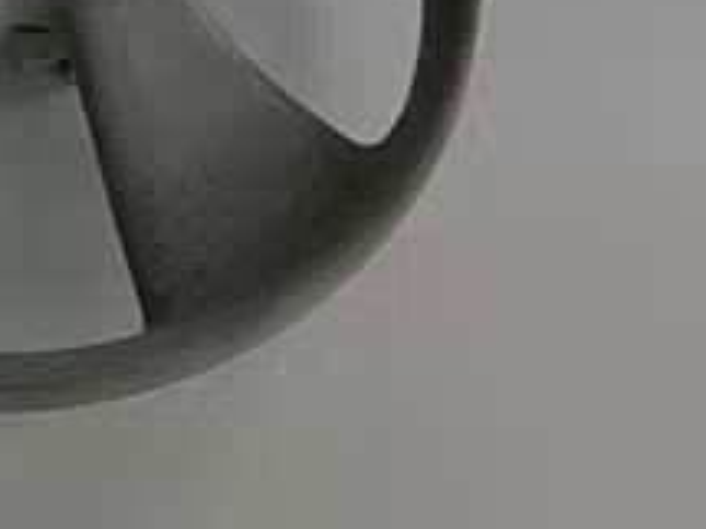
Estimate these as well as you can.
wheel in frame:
Yes
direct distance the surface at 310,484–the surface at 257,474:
22 mm
